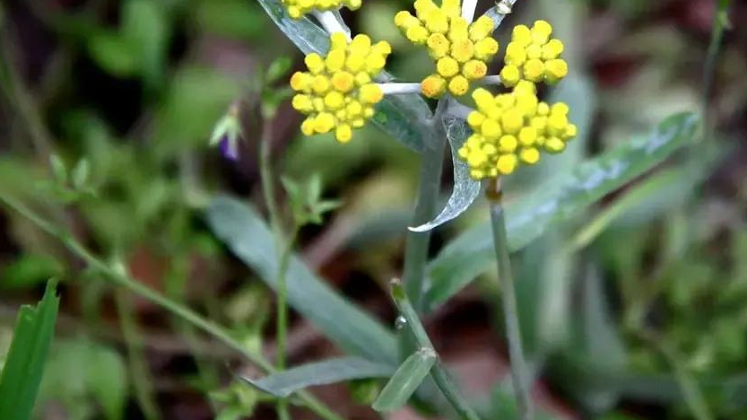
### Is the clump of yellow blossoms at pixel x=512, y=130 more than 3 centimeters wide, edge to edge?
No

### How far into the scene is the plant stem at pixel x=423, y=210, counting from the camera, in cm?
19 centimeters

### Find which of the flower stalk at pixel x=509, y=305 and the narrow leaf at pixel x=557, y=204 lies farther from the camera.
The narrow leaf

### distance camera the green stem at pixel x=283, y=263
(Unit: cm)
21 centimeters

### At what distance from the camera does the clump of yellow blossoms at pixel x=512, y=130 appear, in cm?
17 centimeters

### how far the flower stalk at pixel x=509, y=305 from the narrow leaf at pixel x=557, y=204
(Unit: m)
0.04 meters

